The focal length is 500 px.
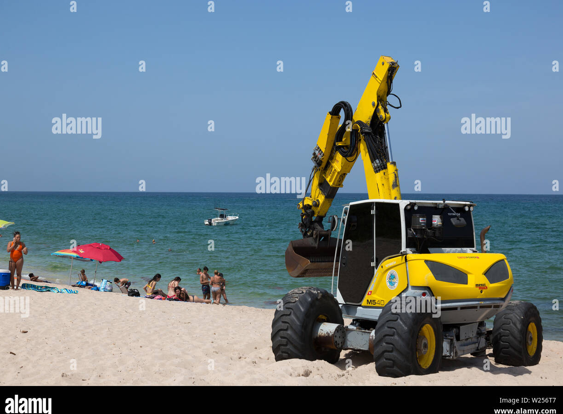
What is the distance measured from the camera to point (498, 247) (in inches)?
1360

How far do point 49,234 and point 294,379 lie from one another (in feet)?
150

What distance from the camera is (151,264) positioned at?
28.7 meters

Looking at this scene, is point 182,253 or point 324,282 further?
point 182,253

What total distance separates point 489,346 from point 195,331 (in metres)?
6.31

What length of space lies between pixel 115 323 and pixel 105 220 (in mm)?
63272

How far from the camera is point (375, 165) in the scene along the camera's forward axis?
875 centimetres

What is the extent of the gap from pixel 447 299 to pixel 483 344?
2000mm

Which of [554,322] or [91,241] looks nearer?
[554,322]

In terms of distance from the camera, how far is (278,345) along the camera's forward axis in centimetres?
754

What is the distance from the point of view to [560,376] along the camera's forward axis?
25.8 feet

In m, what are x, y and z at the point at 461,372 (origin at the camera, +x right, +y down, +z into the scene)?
(2.49, 2.29, 6.90)

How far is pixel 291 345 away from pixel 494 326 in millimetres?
3682

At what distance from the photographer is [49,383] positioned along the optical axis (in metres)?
6.92

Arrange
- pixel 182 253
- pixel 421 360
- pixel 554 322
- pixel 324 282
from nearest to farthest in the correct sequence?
pixel 421 360 → pixel 554 322 → pixel 324 282 → pixel 182 253

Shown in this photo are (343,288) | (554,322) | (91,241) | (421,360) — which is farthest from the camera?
(91,241)

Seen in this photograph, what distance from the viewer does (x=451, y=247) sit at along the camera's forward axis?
793 centimetres

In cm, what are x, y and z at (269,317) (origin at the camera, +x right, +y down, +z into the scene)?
(-34, 319, 1444)

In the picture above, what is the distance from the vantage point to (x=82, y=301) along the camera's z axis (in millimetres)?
14300

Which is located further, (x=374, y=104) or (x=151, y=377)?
(x=374, y=104)

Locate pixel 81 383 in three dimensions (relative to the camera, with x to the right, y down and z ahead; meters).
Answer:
(-2.81, 2.48, 7.02)

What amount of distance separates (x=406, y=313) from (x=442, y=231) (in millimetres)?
1731

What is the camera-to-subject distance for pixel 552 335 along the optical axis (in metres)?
14.3
